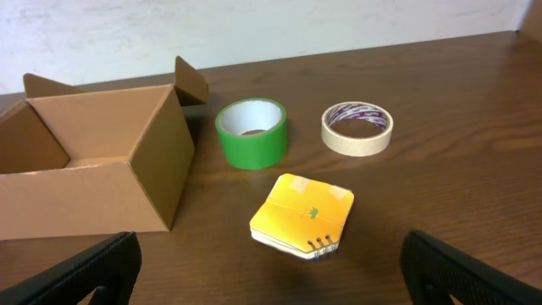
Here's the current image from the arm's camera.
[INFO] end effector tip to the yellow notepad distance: 170 mm
